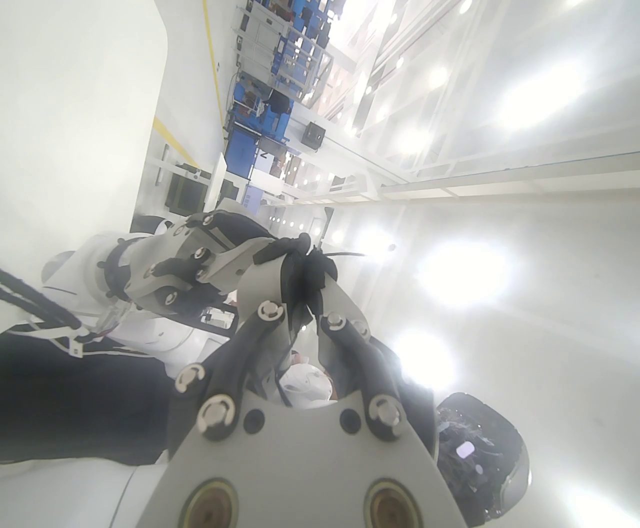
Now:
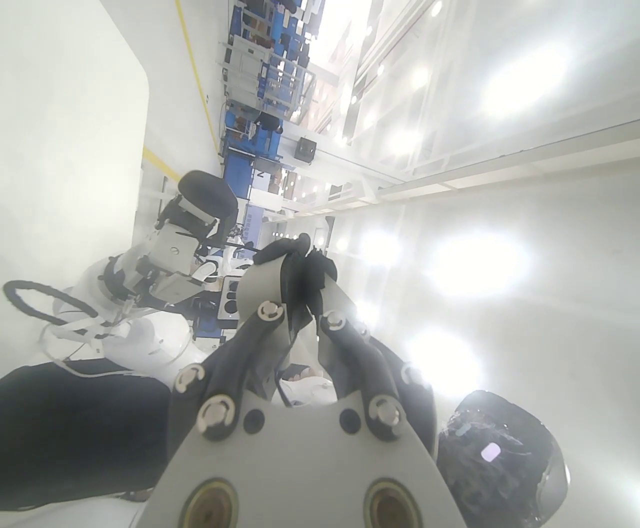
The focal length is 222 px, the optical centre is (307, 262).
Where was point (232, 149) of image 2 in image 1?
[238, 125]
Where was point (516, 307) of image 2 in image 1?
[496, 317]
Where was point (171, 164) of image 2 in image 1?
[174, 133]
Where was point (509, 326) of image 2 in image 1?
[487, 335]
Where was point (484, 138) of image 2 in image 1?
[492, 148]
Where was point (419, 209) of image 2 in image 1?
[418, 211]
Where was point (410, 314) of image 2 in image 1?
[395, 313]
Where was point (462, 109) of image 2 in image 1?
[475, 116]
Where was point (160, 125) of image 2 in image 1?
[166, 88]
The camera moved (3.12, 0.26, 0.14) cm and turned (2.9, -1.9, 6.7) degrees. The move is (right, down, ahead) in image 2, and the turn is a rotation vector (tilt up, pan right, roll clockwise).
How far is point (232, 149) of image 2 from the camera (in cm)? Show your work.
Match in image 1: (238, 125)
Lens distortion: small
With the camera's turn undone = (238, 125) rotated by (-2.9, 1.9, -6.7) degrees = (234, 149)
Shift in x = 234 - 232 = 2 px, too small to triangulate
Depth ~ 530.1 cm
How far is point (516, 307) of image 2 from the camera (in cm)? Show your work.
Match in image 1: (496, 317)
Lens distortion: small
With the camera's turn undone = (496, 317) rotated by (-2.9, 1.9, -6.7) degrees = (517, 307)
Shift in x = 517 - 516 = 1 px, too small to triangulate
Depth ~ 336.9 cm
